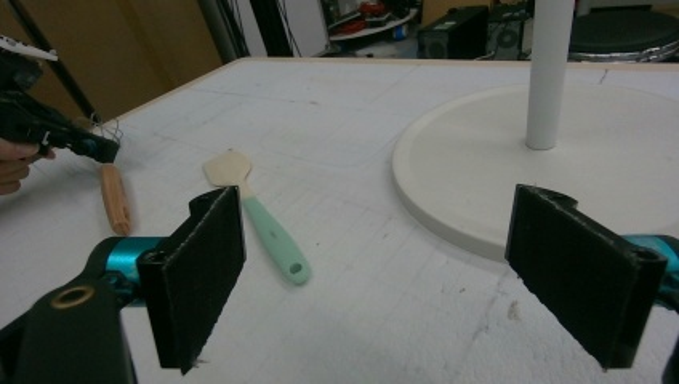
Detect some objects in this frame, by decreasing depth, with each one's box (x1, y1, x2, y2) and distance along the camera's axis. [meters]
1. black speaker: [418, 6, 488, 59], 1.568 m
2. black speaker: [487, 5, 528, 61], 1.549 m
3. green handle spatula: [203, 150, 311, 285], 0.334 m
4. white round stand: [392, 85, 679, 261], 0.240 m

